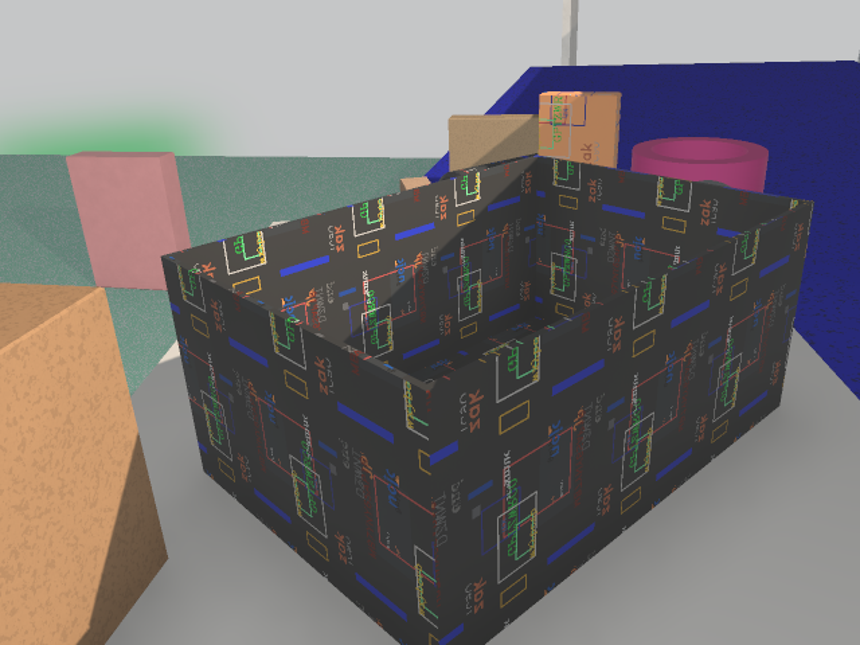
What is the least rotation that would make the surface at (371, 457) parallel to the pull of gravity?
0°.
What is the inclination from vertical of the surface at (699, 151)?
0°.
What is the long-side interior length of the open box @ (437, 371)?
21.0cm.
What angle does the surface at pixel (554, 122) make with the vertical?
0°.
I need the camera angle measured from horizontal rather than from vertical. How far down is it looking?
24°.
